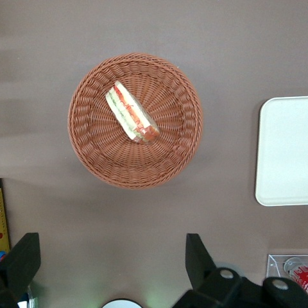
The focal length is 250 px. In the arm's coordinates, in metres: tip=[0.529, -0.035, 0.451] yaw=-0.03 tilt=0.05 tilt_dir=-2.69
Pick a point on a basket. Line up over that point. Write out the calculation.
Basket: pixel (92, 153)
Where the gripper would land: (134, 145)
Error right in the picture: about -0.098 m
Error up in the picture: about -0.018 m
Picture right, in the arm's axes = (cos(yaw), sin(yaw)) = (cos(-0.03), sin(-0.03)) = (1.000, -0.030)
Picture up, in the arm's axes = (-sin(yaw), cos(yaw)) = (0.030, 1.000)
Move = error right * picture right + error up * picture up = -0.098 * (1.000, -0.030) + (-0.018) * (0.030, 1.000) = (-0.099, -0.015) m
New position = tip + move = (0.529, -0.035) + (-0.099, -0.015) = (0.430, -0.050) m
Length of the move = sqrt((-0.099)^2 + (-0.015)^2) = 0.100 m
Lined up before the move (within 0.02 m)? 0.100 >= 0.02, so no
